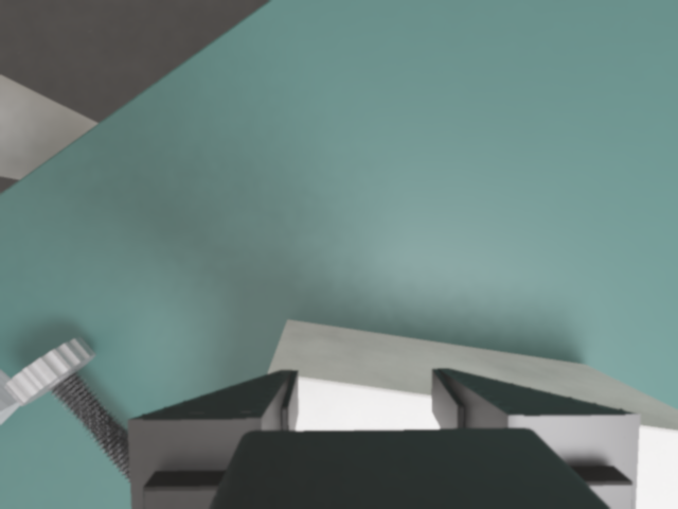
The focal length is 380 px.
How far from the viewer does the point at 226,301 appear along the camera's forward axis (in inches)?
8.84

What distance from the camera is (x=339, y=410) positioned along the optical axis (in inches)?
5.56

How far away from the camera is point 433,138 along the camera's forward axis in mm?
226

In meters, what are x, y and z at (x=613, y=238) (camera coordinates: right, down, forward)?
(0.169, -0.010, 0.235)

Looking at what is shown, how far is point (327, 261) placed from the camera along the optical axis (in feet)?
0.74

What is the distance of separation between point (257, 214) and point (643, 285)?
0.792 feet

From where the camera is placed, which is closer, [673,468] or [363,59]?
[673,468]

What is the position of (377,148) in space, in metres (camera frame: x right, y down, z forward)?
(0.023, -0.062, 0.224)

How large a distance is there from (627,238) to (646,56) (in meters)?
0.11

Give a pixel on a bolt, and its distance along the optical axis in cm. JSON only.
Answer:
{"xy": [74, 397], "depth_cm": 19.9}

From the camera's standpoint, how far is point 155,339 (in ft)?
0.73

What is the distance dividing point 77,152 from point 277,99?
117mm

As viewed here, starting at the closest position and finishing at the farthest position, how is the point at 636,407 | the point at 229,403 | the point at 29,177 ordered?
the point at 229,403
the point at 636,407
the point at 29,177

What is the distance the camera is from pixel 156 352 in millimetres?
224

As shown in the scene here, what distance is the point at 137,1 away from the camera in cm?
106.9

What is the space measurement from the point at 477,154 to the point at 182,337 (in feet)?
0.68

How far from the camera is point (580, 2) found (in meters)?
0.23
